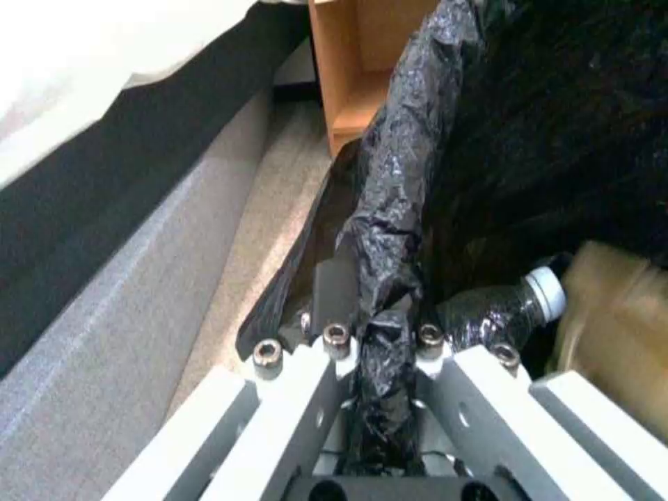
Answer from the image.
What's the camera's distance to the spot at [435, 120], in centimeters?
approximately 12.4 centimeters

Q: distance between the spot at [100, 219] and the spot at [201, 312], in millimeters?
approximately 211 millimeters

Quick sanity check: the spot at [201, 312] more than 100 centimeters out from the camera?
no

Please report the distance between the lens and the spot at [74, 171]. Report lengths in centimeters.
approximately 33.0 centimeters

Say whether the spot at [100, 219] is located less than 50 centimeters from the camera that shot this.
yes

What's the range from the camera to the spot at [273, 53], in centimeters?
approximately 70.5 centimeters

